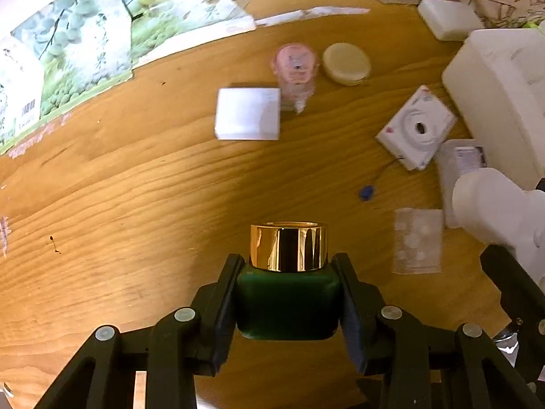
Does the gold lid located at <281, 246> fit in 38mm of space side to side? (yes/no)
yes

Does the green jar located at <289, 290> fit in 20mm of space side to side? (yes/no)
no

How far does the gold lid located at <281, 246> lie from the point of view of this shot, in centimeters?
9.4cm

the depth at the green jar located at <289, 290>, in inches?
3.5in

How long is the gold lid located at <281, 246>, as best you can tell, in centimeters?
2.8cm

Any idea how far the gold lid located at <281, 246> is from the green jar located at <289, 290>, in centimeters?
1.6cm

